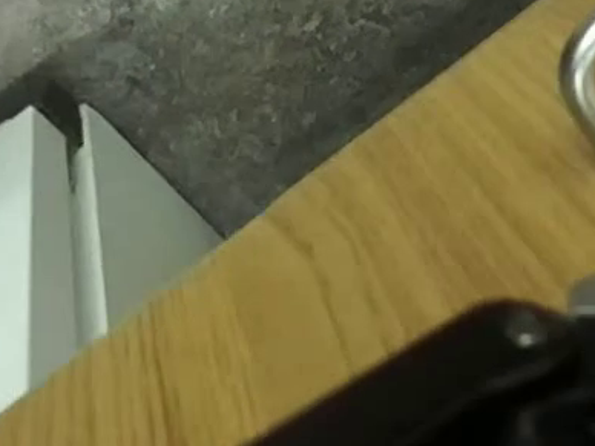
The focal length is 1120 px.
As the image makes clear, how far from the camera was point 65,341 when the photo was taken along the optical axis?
642mm

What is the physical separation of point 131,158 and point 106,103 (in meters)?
0.06

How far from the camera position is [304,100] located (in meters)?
1.03

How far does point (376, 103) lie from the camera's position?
1.04m

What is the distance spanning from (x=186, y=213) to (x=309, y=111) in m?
0.14

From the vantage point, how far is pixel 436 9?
1.01 m

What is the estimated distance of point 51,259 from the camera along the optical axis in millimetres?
703

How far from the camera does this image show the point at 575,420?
12.2cm

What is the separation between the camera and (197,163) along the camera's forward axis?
103.8 centimetres

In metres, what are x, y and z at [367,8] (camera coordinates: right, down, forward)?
(0.062, -0.192, 0.995)

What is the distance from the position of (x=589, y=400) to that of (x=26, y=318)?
1.732 feet

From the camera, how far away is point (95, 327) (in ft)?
2.24

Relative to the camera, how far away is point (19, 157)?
0.80 m

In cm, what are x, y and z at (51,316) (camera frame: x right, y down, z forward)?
(-13.1, 4.9, 64.8)

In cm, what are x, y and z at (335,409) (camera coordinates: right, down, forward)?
(0.4, 1.8, 11.1)
